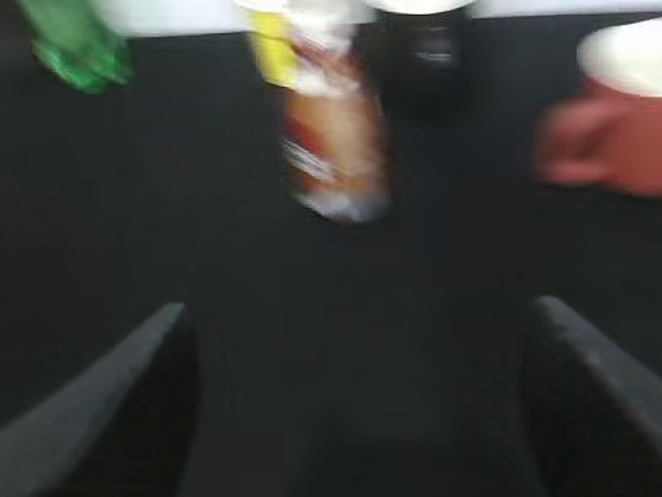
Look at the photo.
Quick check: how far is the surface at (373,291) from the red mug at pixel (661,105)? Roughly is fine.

~164 millimetres.

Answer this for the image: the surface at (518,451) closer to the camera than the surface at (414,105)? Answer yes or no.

Yes.

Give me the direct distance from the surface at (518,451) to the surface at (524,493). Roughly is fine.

~16 millimetres.

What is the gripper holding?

The gripper doesn't appear to be holding anything.

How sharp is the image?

Very blurry

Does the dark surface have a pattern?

No, the dark surface looks plain, with no clear pattern.

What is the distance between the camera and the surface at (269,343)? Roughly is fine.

~325 millimetres.

